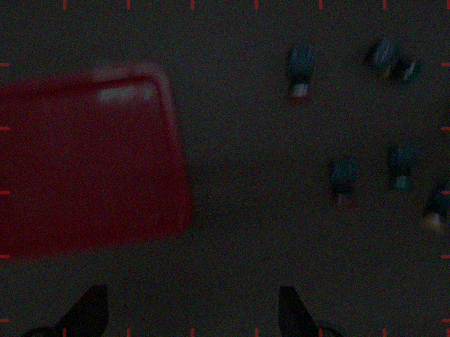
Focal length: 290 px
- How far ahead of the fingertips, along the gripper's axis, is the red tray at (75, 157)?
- 29.5 cm
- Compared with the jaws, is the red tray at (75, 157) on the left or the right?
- left
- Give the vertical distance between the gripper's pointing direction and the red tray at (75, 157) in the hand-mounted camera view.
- 7.6 cm up
